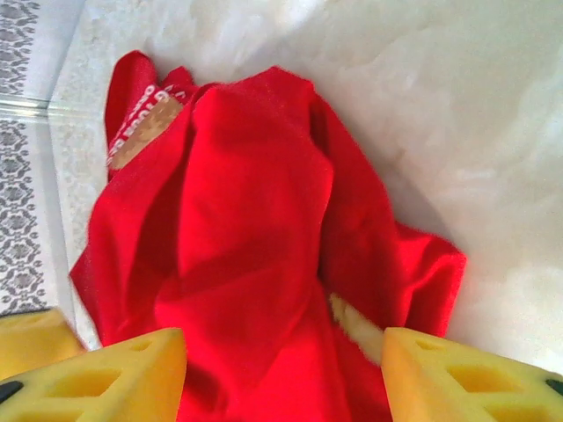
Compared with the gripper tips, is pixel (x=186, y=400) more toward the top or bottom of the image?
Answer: Bottom
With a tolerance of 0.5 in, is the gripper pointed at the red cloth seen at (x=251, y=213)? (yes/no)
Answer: No
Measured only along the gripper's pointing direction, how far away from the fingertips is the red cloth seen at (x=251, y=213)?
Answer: 0.034 m
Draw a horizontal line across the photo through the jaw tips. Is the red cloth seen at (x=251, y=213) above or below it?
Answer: Above
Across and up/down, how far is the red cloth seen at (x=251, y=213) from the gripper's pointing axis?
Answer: 0.010 m to the left, 0.024 m up
